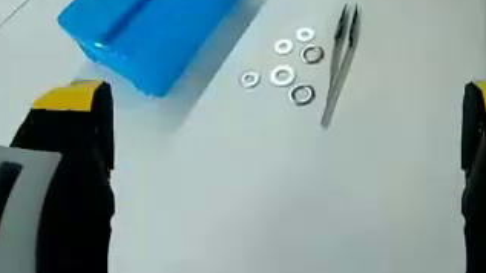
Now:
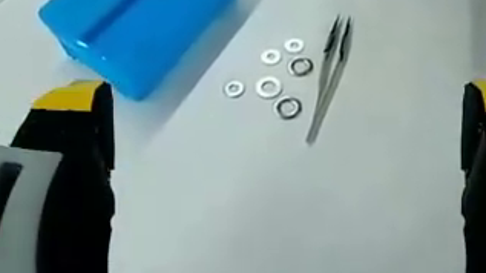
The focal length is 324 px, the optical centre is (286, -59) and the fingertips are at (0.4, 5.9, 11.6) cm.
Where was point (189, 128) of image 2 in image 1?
[208, 119]
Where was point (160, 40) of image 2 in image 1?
[176, 37]
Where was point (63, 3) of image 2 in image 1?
[80, 8]
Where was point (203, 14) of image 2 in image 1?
[215, 9]
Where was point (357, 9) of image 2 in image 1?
out of view
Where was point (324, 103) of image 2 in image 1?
[336, 88]
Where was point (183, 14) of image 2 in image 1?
[197, 10]
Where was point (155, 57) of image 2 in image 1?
[172, 53]
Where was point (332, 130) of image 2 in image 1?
[344, 118]
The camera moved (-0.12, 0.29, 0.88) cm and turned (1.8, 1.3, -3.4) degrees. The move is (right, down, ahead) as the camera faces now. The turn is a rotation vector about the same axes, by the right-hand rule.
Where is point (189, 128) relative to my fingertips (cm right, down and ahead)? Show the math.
Match in image 1: (208, 119)
Lens distortion: too large to triangulate
Depth by eye: about 19.0 cm
Right of the camera: about -6.7 cm
Down from the camera: about 12.9 cm
From the fingertips = (right, down, depth) - fingertips = (-6.7, 12.9, 19.0) - (0.4, 5.9, 11.6) = (-7.1, 7.0, 7.4) cm
Between the fingers? no
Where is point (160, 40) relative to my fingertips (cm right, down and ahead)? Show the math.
Match in image 1: (176, 37)
Lens distortion: too large to triangulate
Depth by eye: about 22.2 cm
Right of the camera: about -9.4 cm
Down from the camera: about 7.5 cm
From the fingertips = (right, down, depth) - fingertips = (-9.4, 7.5, 22.2) - (0.4, 5.9, 11.6) = (-9.8, 1.6, 10.6) cm
Between the fingers? no
